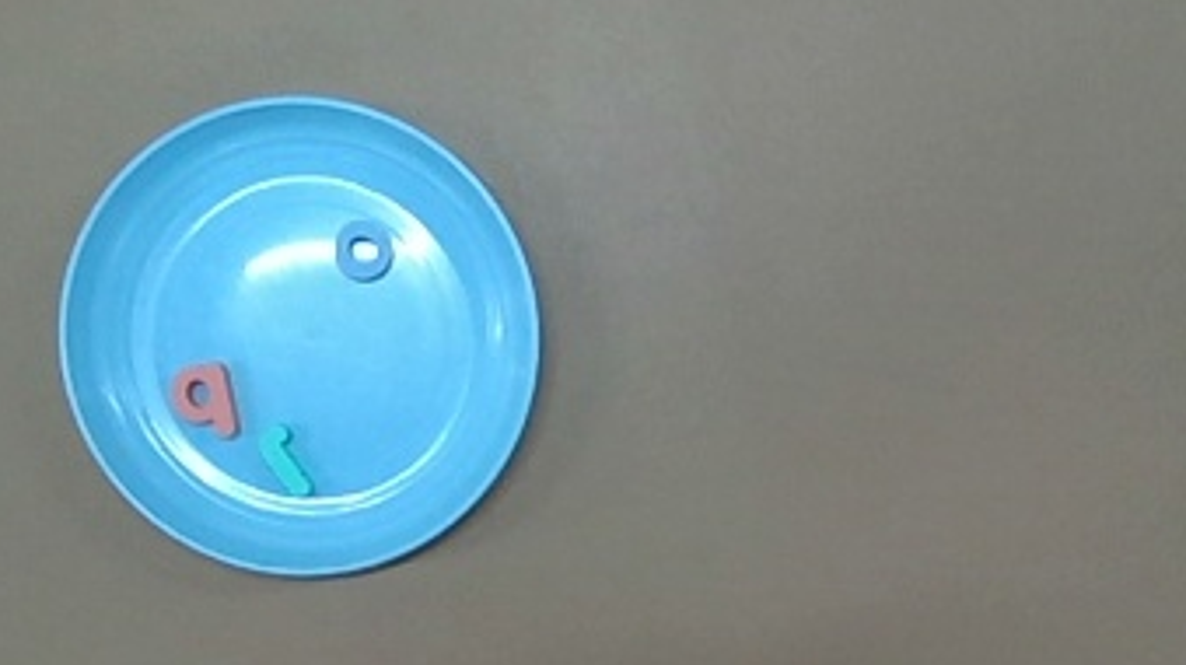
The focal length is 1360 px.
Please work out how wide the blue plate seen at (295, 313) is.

About 197 mm across.

